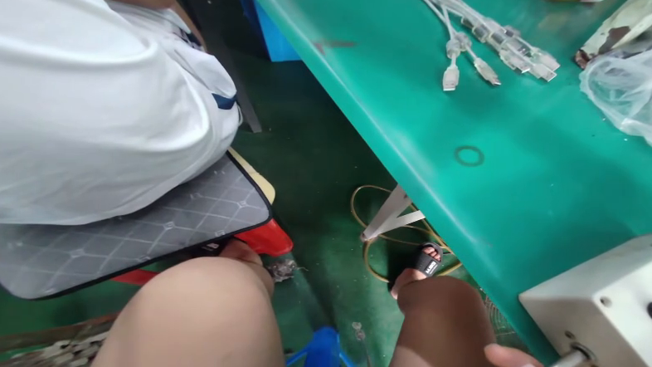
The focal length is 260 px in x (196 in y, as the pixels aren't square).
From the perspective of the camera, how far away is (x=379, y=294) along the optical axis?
840 millimetres

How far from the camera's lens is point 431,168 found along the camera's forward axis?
21.8 cm

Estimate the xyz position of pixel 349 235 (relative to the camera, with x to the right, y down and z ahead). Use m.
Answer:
(0.093, 0.268, 0.986)

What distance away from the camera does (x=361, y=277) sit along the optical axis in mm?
876

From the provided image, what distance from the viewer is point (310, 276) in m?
0.895

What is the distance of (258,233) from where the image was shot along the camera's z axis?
2.557 feet

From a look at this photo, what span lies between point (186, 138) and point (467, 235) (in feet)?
1.235

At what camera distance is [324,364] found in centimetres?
50.5

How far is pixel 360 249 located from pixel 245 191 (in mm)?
593

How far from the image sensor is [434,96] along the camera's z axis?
0.277m

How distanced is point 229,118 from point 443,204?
1.370ft

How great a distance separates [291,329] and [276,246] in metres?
0.353

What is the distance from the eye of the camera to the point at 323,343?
2.070ft

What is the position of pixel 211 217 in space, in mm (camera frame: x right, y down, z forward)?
(-180, 79, 474)

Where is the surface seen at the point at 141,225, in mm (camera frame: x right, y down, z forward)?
(-277, 93, 472)

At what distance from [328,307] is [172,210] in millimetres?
641

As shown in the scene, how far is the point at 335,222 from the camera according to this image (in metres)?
1.028

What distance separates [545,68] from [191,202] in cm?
57.9
